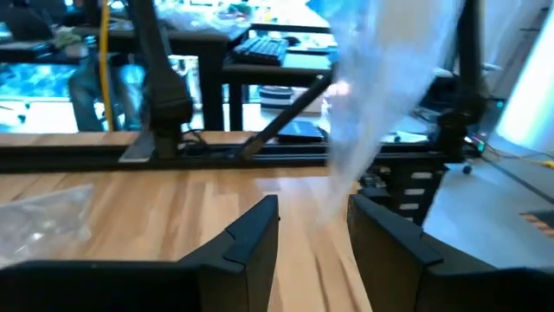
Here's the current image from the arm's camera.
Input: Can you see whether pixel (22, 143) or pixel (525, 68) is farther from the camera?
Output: Pixel (525, 68) is further.
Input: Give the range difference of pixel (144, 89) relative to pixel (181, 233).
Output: 7.0 cm, approximately.
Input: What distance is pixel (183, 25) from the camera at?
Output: Close to 85.0 cm.
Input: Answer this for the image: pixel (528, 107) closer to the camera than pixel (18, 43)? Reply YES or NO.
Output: NO
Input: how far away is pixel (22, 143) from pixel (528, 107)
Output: Looks like 351.4 cm.
